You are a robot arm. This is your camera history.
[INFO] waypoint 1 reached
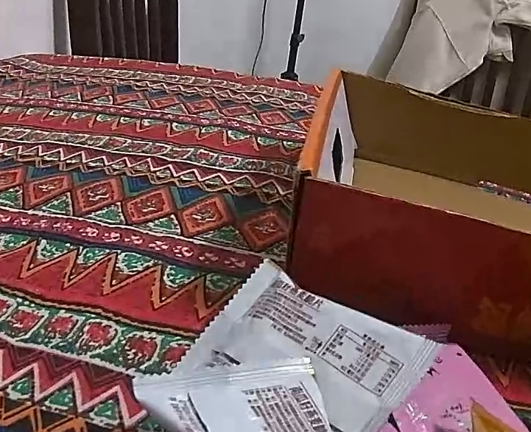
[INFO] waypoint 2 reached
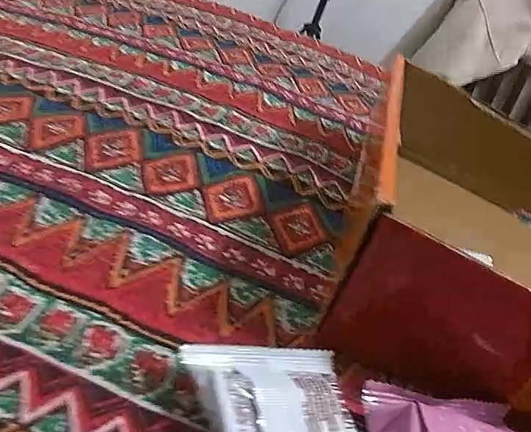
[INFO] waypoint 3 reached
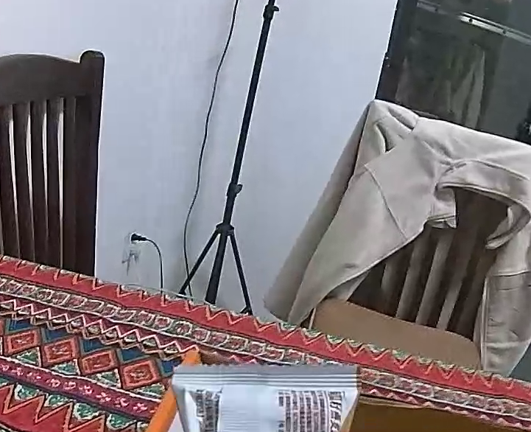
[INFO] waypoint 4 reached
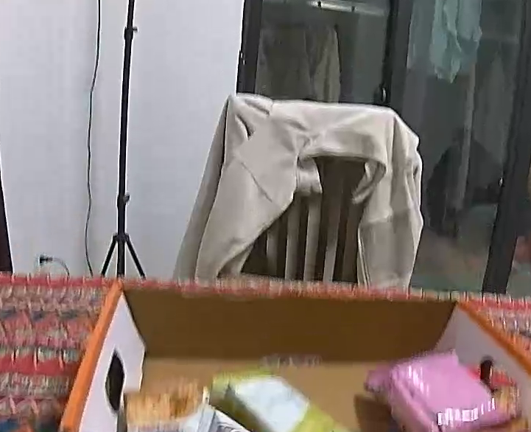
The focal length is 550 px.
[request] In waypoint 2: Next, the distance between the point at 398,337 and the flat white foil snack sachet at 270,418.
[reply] 6.9 cm
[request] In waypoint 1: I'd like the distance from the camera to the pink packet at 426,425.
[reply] 17.5 cm
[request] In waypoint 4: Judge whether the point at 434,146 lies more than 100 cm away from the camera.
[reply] yes
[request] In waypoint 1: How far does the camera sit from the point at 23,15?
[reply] 67.3 cm
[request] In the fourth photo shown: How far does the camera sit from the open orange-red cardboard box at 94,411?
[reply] 30.4 cm
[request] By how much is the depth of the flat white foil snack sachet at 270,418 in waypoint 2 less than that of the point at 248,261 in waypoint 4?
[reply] 120.8 cm
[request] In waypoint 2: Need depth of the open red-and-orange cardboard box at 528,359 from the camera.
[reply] 19.5 cm
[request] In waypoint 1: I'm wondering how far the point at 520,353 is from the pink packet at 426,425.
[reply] 9.3 cm
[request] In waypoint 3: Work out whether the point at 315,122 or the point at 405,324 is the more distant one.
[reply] the point at 315,122
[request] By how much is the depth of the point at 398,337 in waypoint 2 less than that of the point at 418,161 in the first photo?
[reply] 22.9 cm
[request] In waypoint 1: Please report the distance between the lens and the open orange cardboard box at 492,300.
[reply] 22.9 cm
